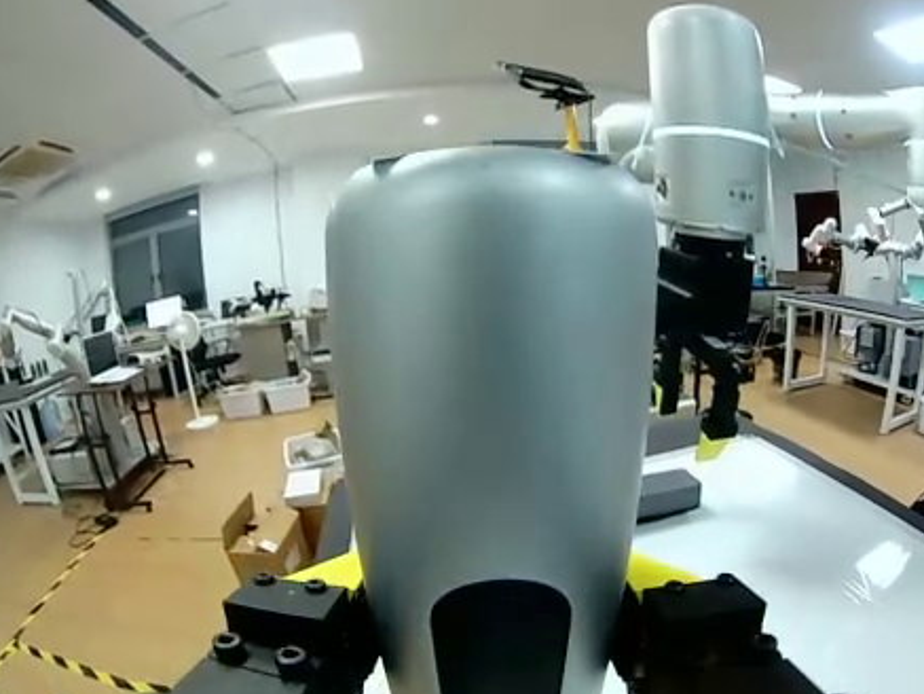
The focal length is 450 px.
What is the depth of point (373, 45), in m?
2.270
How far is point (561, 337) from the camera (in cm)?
6.3
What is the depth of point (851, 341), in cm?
364.0
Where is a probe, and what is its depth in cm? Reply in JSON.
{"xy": [491, 508], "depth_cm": 6.7}
